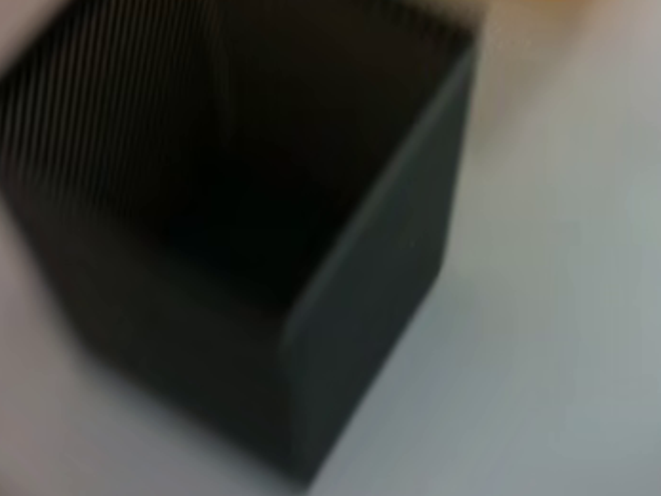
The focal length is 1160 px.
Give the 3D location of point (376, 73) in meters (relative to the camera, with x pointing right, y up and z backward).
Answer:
(0.011, 0.042, -0.278)

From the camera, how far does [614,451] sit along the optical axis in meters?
0.300

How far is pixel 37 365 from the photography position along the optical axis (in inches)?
12.50

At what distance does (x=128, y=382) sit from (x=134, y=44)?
92 mm

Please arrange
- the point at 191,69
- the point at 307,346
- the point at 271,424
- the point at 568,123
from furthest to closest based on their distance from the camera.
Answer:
the point at 568,123, the point at 191,69, the point at 271,424, the point at 307,346

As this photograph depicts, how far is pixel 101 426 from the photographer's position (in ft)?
1.015

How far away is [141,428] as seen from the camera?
0.309 metres

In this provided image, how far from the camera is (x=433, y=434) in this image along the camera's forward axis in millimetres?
304

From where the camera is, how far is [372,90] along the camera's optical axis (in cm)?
28.4

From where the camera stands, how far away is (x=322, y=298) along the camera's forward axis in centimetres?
22.0

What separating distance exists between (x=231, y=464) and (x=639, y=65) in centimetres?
17.5

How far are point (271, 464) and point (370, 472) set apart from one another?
1.02 inches

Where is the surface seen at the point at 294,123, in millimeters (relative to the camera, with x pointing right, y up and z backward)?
(-10, 34, -317)

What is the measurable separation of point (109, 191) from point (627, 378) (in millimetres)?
144

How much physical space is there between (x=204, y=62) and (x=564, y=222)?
0.365 feet

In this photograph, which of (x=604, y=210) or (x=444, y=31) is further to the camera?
(x=604, y=210)

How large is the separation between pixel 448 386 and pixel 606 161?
0.086 metres

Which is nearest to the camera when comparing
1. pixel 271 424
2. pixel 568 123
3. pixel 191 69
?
pixel 271 424

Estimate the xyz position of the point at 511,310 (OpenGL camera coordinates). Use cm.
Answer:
(5.0, -1.7, -31.9)

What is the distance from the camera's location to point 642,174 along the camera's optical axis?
1.107 feet

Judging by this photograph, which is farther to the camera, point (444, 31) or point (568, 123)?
point (568, 123)

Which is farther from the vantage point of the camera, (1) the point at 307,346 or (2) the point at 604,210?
(2) the point at 604,210

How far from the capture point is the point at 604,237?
32.7cm
